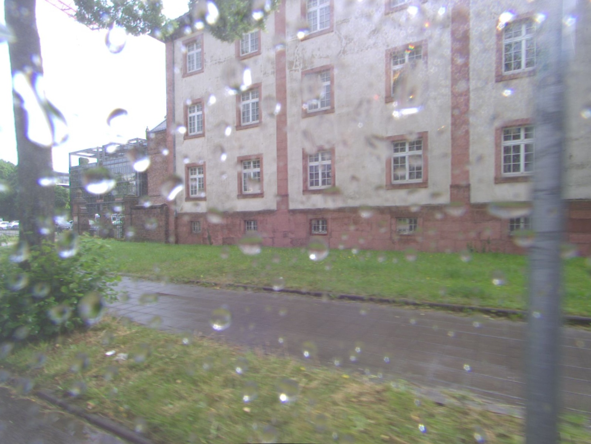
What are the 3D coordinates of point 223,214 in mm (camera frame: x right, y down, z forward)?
(-3801, -374, 18836)

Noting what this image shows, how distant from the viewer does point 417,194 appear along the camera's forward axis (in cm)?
1412

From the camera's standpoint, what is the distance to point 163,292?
7060 millimetres

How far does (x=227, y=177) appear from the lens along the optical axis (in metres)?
18.7

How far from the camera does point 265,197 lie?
691 inches

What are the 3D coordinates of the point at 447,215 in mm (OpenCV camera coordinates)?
(5526, -219, 13561)

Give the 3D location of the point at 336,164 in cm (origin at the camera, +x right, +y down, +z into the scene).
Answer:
(174, -238, 1576)

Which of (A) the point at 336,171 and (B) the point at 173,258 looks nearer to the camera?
(B) the point at 173,258

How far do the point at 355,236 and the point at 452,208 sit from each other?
12.6 ft

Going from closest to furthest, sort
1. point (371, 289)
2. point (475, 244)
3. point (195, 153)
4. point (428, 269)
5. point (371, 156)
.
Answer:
point (371, 289)
point (428, 269)
point (475, 244)
point (371, 156)
point (195, 153)

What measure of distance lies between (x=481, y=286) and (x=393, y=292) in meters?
1.48

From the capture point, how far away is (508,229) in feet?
41.4

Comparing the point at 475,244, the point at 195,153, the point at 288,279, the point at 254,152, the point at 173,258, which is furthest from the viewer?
the point at 195,153

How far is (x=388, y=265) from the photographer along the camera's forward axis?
346 inches

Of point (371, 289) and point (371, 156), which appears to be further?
point (371, 156)

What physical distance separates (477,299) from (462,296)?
0.20m

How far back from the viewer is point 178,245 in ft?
57.5

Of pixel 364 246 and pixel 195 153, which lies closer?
pixel 364 246

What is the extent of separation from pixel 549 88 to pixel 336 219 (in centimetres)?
1388

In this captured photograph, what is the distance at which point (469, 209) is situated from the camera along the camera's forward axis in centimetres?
1321

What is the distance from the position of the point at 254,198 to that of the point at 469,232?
9593 mm

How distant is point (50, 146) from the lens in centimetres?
474

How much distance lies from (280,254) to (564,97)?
1016cm
